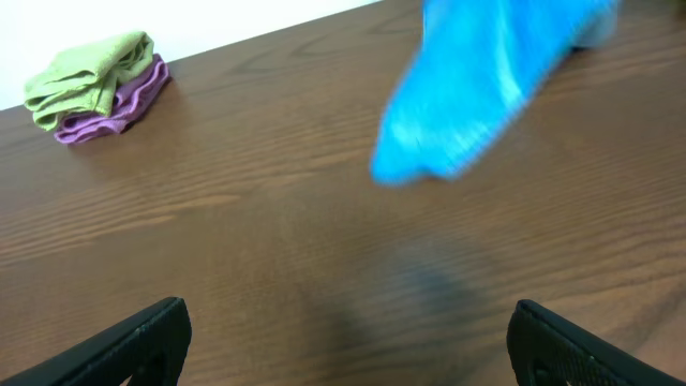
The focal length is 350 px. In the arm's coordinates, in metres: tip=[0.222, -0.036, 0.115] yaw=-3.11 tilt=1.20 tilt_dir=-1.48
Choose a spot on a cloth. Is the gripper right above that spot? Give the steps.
Cloth: pixel (72, 87)
Where the gripper would land: below the image
Gap right in the image ≈ -0.303 m
Gap up in the image ≈ 0.291 m
Image right, in the arm's axes = (cos(yaw), sin(yaw)) = (cos(-3.11), sin(-3.11)) = (-1.000, -0.032)
Image up, in the arm's axes = (-sin(yaw), cos(yaw)) = (0.032, -1.000)
Move = gap right * image right + gap up * image up = -0.303 * (-1.000, -0.032) + 0.291 * (0.032, -1.000) = (0.312, -0.281) m
Goal = tip + move = (0.222, -0.036) + (0.312, -0.281) = (0.534, -0.317) m
Length of the move = sqrt(0.312^2 + (-0.281)^2) = 0.420 m
Lined up (within 0.02 m)? 0.420 >= 0.02, so no
